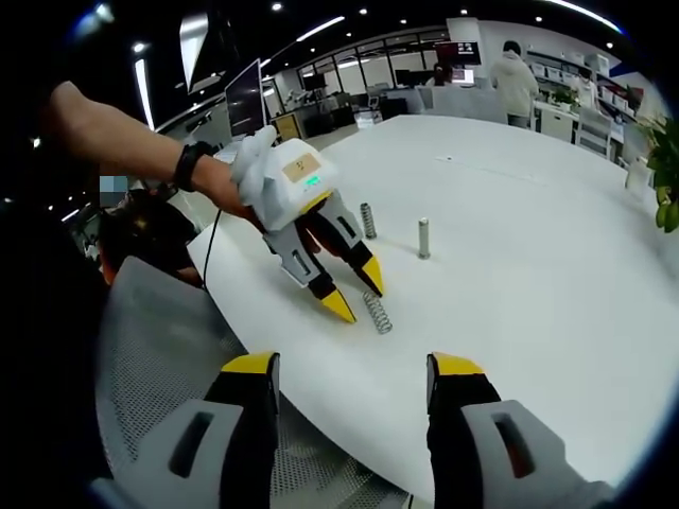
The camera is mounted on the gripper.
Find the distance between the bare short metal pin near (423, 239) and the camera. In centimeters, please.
26.6
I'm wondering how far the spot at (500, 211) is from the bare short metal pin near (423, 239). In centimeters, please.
18.1
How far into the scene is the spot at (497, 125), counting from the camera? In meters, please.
0.700
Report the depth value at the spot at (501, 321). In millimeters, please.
194
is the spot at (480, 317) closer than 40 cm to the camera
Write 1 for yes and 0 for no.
1
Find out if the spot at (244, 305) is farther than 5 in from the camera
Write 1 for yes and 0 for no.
1
